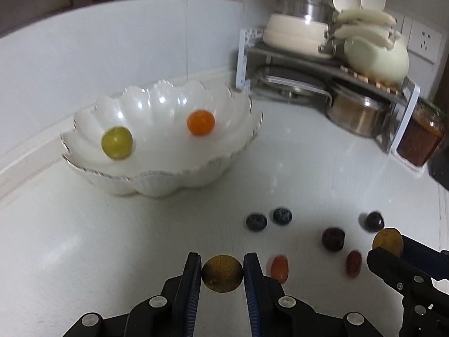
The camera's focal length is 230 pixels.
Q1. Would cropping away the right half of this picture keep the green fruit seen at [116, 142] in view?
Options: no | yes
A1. yes

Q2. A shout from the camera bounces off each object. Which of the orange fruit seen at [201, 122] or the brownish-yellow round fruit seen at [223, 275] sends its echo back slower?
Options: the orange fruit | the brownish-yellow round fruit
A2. the orange fruit

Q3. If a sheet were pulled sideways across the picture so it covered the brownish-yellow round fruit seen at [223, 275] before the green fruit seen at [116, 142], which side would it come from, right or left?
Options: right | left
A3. right

